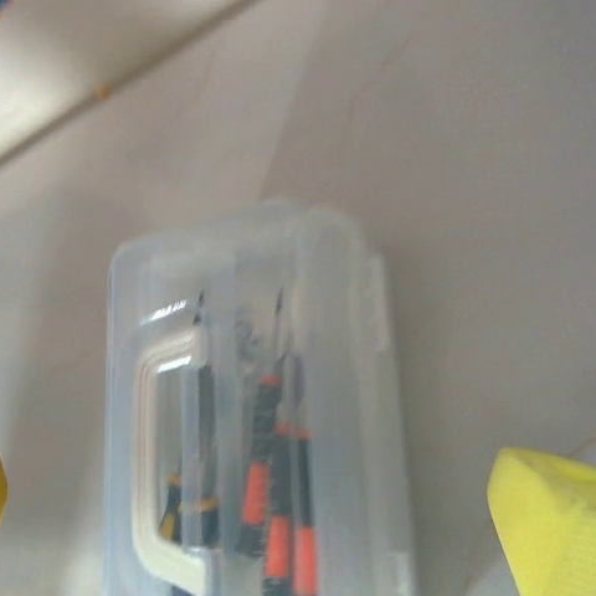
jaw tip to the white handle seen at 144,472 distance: 0.19 m
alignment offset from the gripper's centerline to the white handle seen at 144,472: 0.06 m to the left and 0.13 m down
